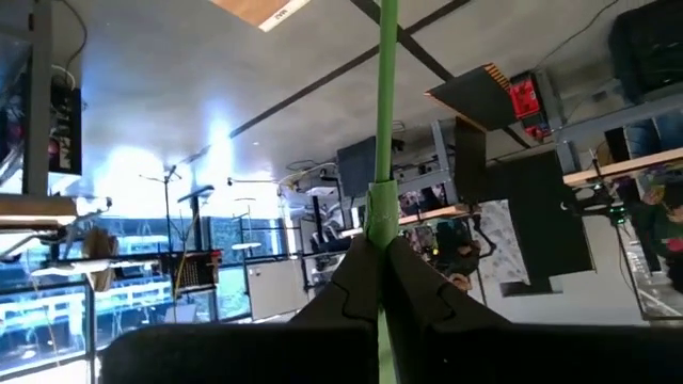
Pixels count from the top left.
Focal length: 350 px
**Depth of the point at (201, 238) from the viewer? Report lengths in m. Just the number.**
4.26

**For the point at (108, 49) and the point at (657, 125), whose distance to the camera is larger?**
point at (657, 125)

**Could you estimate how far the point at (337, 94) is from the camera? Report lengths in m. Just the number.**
2.39

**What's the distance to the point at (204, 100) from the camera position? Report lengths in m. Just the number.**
2.19

